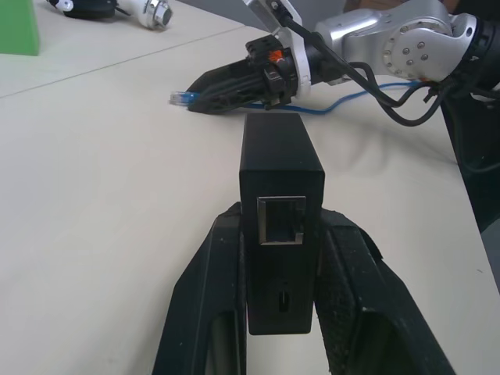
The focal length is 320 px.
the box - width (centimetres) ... 1.8
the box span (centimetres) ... 7.1
